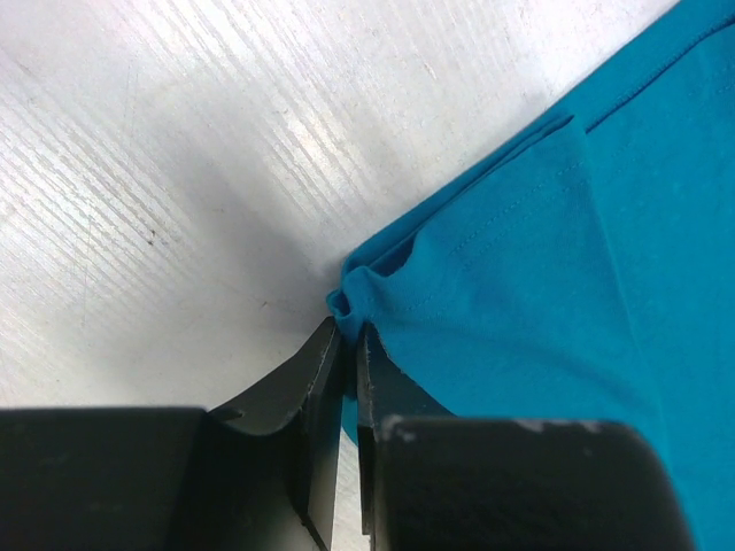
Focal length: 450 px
[request] Where in the image do you see a teal fabric, and how far from the camera (in cm)?
[reply] column 550, row 288, 16.9 centimeters
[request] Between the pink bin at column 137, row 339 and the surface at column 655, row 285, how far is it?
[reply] not in the image
